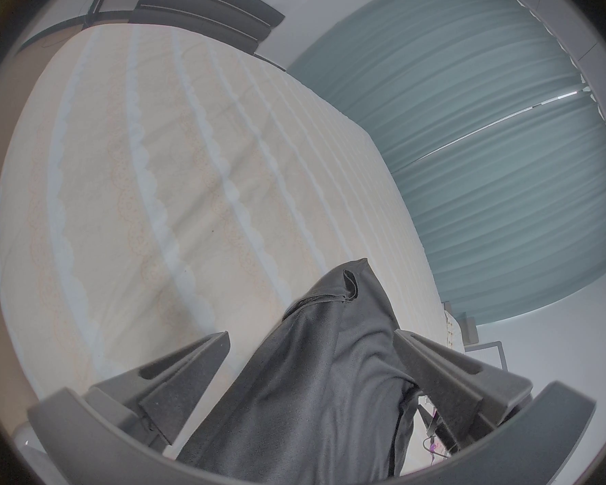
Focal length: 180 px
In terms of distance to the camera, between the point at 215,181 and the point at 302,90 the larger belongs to the point at 302,90.
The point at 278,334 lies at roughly 14.5 centimetres from the camera.
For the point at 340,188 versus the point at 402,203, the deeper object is the point at 402,203.
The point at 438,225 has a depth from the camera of 122.9 centimetres.
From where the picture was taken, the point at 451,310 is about 132.0 centimetres away.
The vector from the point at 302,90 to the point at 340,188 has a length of 39.3 centimetres.
